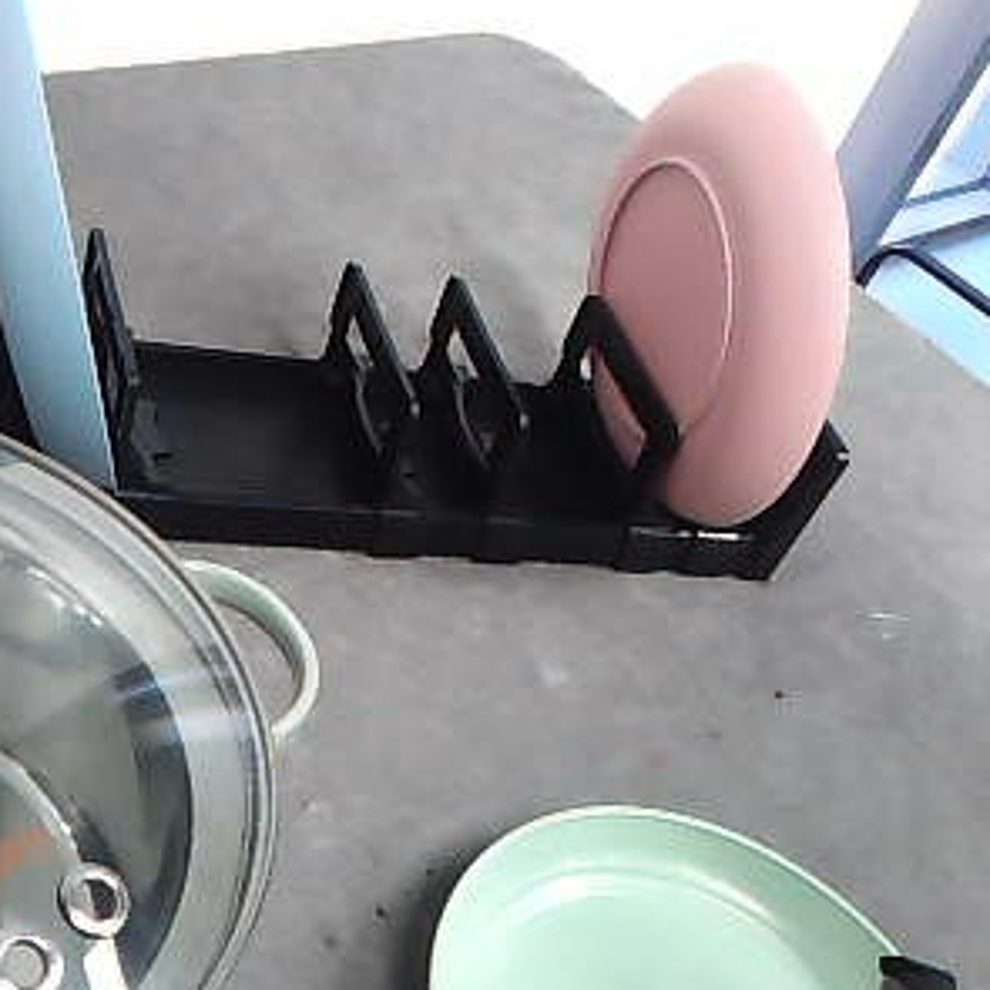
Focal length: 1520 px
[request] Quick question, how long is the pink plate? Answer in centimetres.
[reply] Around 17.6 cm
